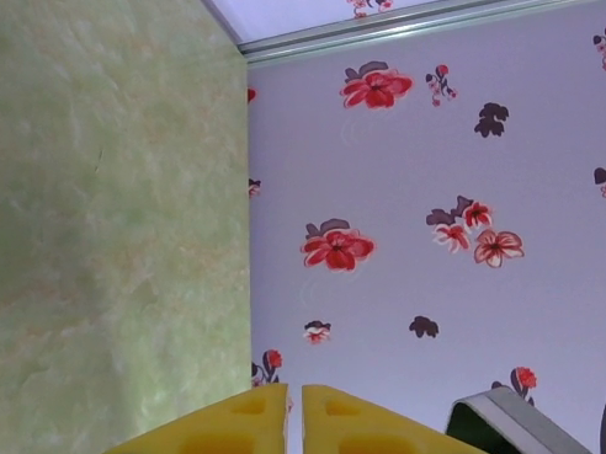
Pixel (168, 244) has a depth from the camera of 54.5 cm.
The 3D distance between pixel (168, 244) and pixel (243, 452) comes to 49.6 cm.
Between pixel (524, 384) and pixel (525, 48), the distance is 50.7 cm.
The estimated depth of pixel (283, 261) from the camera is 80.9 cm.
